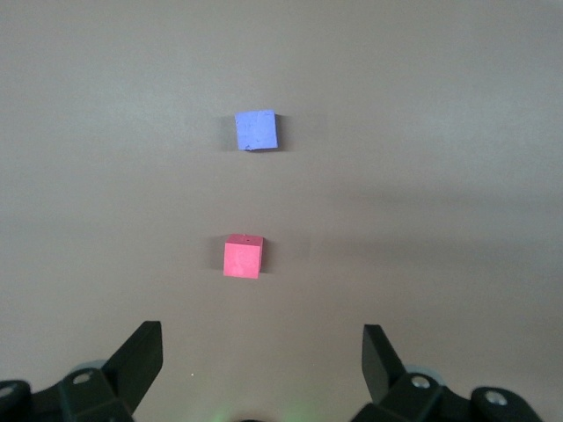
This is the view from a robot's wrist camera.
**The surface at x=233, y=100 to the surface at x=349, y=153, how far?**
22.1 centimeters

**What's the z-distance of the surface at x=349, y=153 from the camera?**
60.0 centimeters

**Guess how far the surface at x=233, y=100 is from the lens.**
58.6 centimeters

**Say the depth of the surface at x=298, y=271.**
64.3 centimeters

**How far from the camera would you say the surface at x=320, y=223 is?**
62.5 centimeters

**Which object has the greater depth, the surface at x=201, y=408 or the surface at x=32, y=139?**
the surface at x=201, y=408

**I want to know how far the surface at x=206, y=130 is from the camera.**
59.6 centimeters

